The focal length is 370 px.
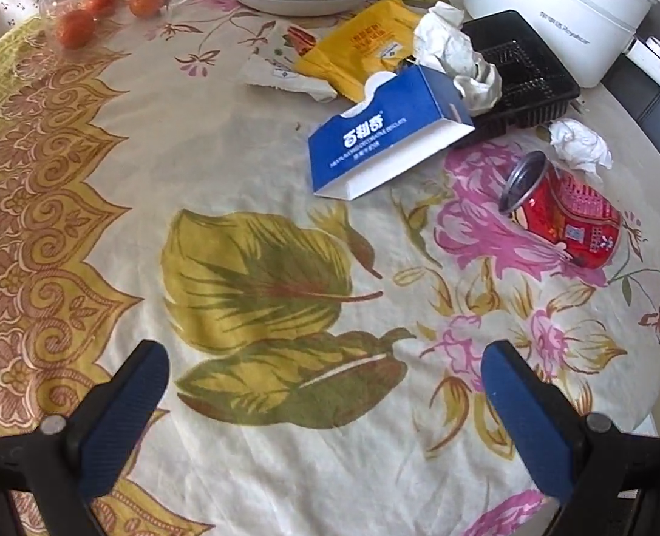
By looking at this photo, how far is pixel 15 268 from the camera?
6.63 inches

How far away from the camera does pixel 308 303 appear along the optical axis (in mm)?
195

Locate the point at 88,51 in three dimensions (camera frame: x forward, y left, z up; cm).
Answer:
(25.4, 22.9, 20.0)

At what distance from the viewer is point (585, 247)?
199 mm

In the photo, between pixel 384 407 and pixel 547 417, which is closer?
pixel 547 417

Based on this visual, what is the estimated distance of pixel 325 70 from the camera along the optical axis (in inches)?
9.80

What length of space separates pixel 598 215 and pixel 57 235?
35.0 centimetres

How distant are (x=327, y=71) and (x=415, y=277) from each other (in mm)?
163

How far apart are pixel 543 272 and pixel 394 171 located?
0.404 ft

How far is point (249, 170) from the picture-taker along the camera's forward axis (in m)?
0.22

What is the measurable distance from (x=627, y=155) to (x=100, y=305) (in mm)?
511

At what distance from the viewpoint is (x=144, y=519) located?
13.3 centimetres

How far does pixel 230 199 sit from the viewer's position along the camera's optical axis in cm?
21.4

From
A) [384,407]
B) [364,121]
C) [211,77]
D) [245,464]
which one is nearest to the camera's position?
[245,464]

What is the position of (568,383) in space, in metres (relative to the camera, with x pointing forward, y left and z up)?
(0.193, -0.149, -0.075)

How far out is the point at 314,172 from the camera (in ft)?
0.73

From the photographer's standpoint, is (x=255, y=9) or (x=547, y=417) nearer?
(x=547, y=417)

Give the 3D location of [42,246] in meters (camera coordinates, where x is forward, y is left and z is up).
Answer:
(0.178, 0.175, 0.010)

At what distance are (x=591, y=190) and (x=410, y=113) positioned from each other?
15.2cm

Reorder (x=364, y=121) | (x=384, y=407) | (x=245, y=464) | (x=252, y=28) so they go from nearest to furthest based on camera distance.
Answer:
(x=245, y=464)
(x=384, y=407)
(x=364, y=121)
(x=252, y=28)

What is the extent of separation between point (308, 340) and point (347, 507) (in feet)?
0.29

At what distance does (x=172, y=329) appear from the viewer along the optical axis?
176 millimetres

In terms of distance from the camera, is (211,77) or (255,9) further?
(255,9)
